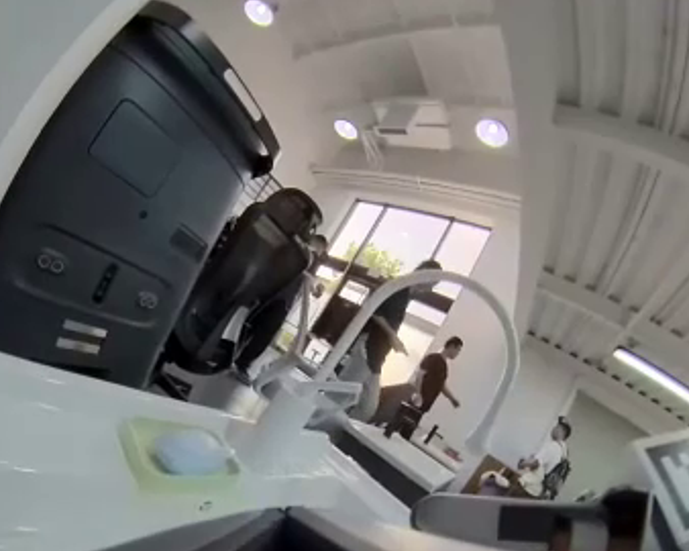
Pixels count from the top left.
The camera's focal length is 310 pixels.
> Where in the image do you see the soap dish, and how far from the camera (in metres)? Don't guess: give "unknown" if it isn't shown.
180,452, 0.23 m
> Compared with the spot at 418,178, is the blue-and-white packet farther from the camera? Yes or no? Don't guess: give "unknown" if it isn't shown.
unknown
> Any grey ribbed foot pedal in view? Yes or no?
No
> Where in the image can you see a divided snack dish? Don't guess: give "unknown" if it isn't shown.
unknown
